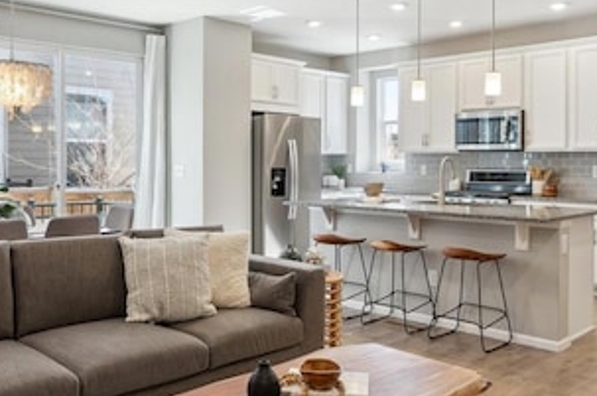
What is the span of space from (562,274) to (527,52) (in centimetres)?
311

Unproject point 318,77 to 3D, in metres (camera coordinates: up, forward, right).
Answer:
(1.55, 8.18, 0.24)

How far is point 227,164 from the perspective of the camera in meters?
6.56

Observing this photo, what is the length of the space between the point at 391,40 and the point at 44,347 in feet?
19.5

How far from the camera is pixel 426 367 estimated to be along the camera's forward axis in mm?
2637

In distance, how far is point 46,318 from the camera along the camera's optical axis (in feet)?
10.1

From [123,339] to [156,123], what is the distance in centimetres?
398

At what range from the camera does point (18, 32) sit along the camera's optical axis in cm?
565

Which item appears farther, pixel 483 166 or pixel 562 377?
pixel 483 166

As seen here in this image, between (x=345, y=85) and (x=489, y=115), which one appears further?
(x=345, y=85)

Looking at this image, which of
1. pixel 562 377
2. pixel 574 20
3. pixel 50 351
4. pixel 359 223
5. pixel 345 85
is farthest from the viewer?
pixel 345 85

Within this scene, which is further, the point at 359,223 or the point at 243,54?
the point at 243,54

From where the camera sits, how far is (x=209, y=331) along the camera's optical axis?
3.10 meters

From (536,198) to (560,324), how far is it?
2693mm

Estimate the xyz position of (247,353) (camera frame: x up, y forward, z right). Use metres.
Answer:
(-0.75, 3.19, -0.26)

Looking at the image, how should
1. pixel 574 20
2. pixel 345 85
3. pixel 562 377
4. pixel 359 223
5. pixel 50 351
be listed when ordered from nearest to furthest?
pixel 50 351
pixel 562 377
pixel 359 223
pixel 574 20
pixel 345 85

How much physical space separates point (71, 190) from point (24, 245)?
3189 mm

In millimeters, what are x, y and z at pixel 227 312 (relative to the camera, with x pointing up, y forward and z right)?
(-594, 3411, -378)

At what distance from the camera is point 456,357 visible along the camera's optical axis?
4213 mm

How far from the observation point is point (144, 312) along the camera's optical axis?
319 cm

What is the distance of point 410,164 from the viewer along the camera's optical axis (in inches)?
319

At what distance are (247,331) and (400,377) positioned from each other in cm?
93

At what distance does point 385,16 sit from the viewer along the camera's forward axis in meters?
6.36
